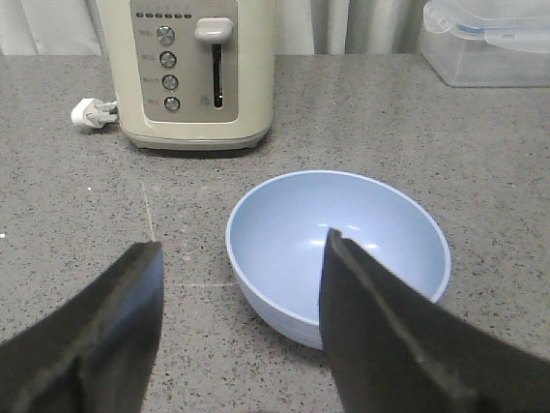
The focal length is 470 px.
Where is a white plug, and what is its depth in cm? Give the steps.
Pixel: (91, 113)
Opposite edges: (92, 98), (95, 128)
Span in the image = √((95 - 92)² + (128 - 98)²) = 30 px
True span ≈ 3.0 cm
Depth = focal length × true span / span in the image = 470 × 3.0 / 30 = 47.0 cm
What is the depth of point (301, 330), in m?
0.255
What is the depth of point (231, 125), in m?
0.429
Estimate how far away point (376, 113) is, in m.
0.529
